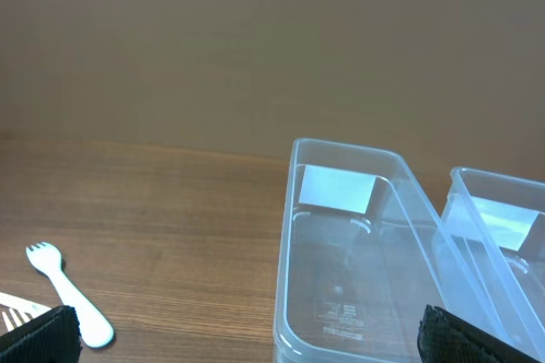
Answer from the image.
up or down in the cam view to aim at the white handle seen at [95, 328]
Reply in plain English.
Move down in the image.
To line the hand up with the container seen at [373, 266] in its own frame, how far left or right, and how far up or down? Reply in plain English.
You'd move 0.135 meters right and 0.169 meters down.
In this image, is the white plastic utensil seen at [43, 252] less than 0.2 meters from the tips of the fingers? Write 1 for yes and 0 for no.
0
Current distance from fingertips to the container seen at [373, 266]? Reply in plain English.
About 0.331 meters straight-line.
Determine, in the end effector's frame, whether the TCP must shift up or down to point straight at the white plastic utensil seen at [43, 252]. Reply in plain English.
Go down.
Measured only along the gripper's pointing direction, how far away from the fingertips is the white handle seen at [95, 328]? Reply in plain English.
Close to 0.136 meters.
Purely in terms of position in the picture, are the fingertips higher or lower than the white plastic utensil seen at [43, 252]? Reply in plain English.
In the picture, the fingertips appear lower than the white plastic utensil seen at [43, 252].
